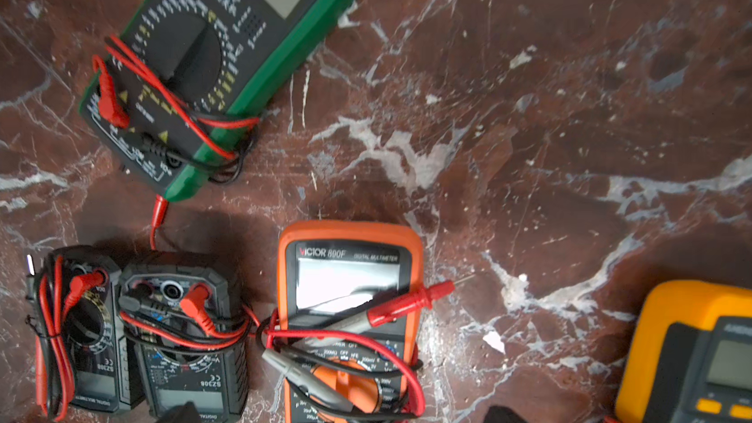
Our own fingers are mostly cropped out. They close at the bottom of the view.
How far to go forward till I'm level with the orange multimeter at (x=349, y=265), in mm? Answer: 80 mm
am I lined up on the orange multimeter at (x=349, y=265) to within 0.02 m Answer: yes
